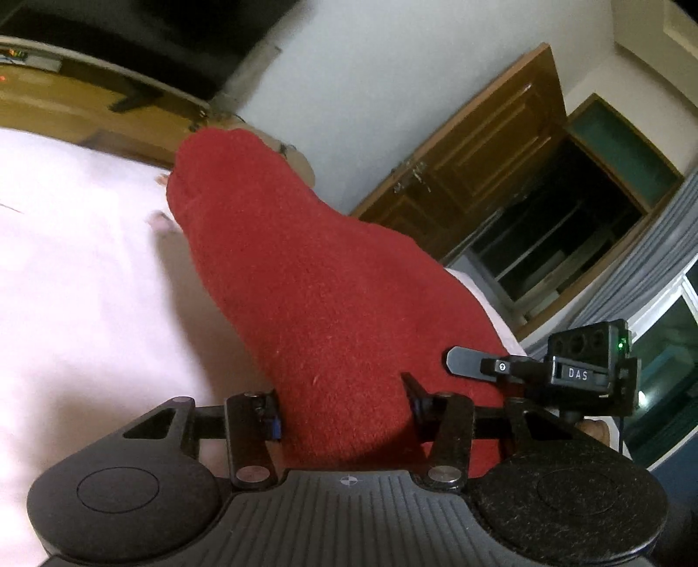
> Give me the range from the camera to pixel <291, 137>. Use feet. Number only.
3.5
> Depth estimate for pixel <388, 177>, please. Use feet. Number only.
4.7
> I need to know: is pixel <385, 140> nearer the camera than pixel <514, 280> is?
yep
> Pixel <495, 222> is how far from the camera, in feet? Number only.
10.9
> nearer the camera? pixel <518, 86> or pixel <534, 207>
pixel <518, 86>
> Between pixel <291, 137> and pixel <518, 86>, what's the distance, in feet? Number only.
3.5
> I want to know how far pixel <385, 140> is from pixel <534, 207>. Use feet. Number only.
8.5
